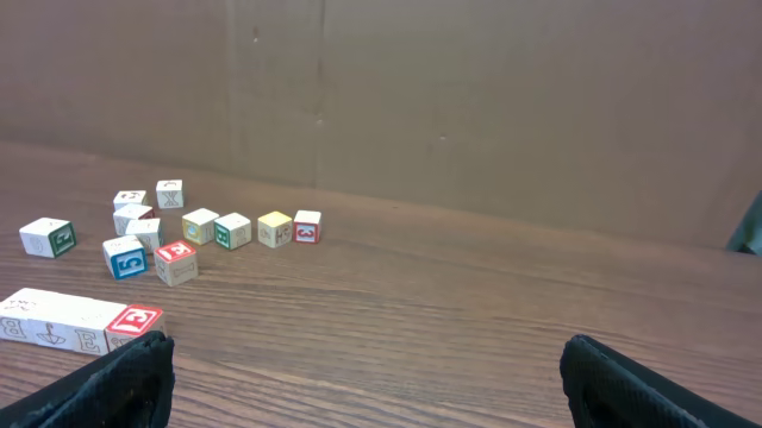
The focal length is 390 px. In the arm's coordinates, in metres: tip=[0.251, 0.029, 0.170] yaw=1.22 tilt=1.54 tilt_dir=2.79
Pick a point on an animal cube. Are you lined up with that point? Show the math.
Animal cube: pixel (49, 238)
Where the gripper would land if lowered straight down: below the picture
Gap right in the picture ≈ -0.322 m
Gap up in the picture ≈ 0.266 m
Picture right, in the arm's axes = (cos(yaw), sin(yaw)) = (cos(1.22), sin(1.22)) = (0.344, 0.939)
Picture up, in the arm's axes = (-sin(yaw), cos(yaw)) = (-0.939, 0.344)
Move = gap right · picture right + gap up · picture up = -0.322 · (0.344, 0.939) + 0.266 · (-0.939, 0.344) = (-0.361, -0.211) m
Goal = tip + move = (0.251, 0.029) + (-0.361, -0.211) = (-0.110, -0.182) m
Distance to move = √((-0.361)² + (-0.211)²) = 0.418 m
Lined up (within 0.02 m)? 0.418 ≥ 0.02, so no
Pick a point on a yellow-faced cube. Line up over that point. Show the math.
Yellow-faced cube: pixel (276, 227)
Where the gripper would land if lowered straight down: below the picture
Gap right in the picture ≈ -0.104 m
Gap up in the picture ≈ 0.329 m
Picture right, in the arm's axes = (cos(yaw), sin(yaw)) = (cos(1.22), sin(1.22)) = (0.344, 0.939)
Picture up, in the arm's axes = (-sin(yaw), cos(yaw)) = (-0.939, 0.344)
Move = gap right · picture right + gap up · picture up = -0.104 · (0.344, 0.939) + 0.329 · (-0.939, 0.344) = (-0.345, 0.016) m
Goal = tip + move = (0.251, 0.029) + (-0.345, 0.016) = (-0.094, 0.045) m
Distance to move = √((-0.345)² + 0.016²) = 0.345 m
Lined up before moving (within 0.02 m)? 0.345 ≥ 0.02, so no
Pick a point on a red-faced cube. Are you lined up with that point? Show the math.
Red-faced cube: pixel (307, 218)
Where the gripper would land if lowered straight down: below the picture
Gap right in the picture ≈ -0.072 m
Gap up in the picture ≈ 0.354 m
Picture right, in the arm's axes = (cos(yaw), sin(yaw)) = (cos(1.22), sin(1.22)) = (0.344, 0.939)
Picture up, in the arm's axes = (-sin(yaw), cos(yaw)) = (-0.939, 0.344)
Move = gap right · picture right + gap up · picture up = -0.072 · (0.344, 0.939) + 0.354 · (-0.939, 0.344) = (-0.357, 0.054) m
Goal = tip + move = (0.251, 0.029) + (-0.357, 0.054) = (-0.106, 0.083) m
Distance to move = √((-0.357)² + 0.054²) = 0.361 m
Lined up (within 0.02 m)? 0.361 ≥ 0.02, so no
